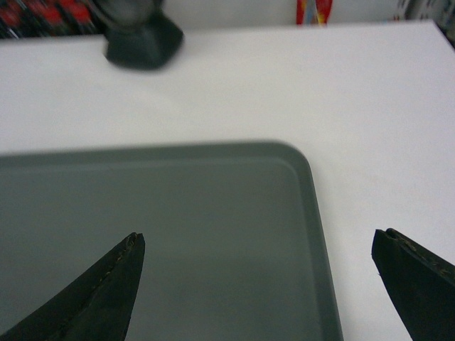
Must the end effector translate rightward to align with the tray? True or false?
False.
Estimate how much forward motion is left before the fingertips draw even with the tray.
Approx. 0.106 m.
